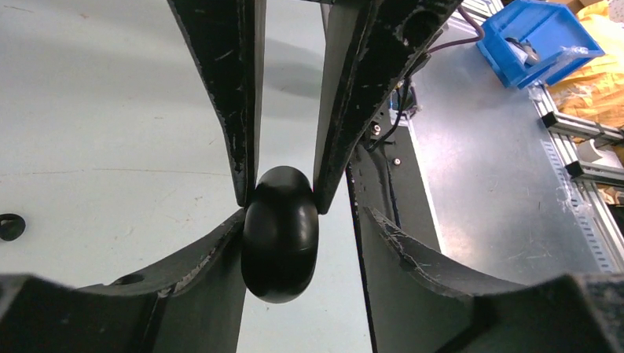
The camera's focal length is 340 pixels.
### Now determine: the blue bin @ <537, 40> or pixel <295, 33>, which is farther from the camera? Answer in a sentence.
Checking the blue bin @ <537, 40> against pixel <295, 33>, the farther from the camera turns out to be the blue bin @ <537, 40>.

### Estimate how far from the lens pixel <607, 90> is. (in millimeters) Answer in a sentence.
The distance between the lens and pixel <607, 90> is 1003 mm.

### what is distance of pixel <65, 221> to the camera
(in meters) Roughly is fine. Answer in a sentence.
In camera coordinates, pixel <65, 221> has a depth of 0.30 m.

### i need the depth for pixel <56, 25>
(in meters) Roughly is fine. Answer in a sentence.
In this image, the depth of pixel <56, 25> is roughly 0.38 m.

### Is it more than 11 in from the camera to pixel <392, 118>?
yes

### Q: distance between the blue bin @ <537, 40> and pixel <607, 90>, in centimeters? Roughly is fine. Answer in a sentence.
The direct distance between the blue bin @ <537, 40> and pixel <607, 90> works out to 39 cm.

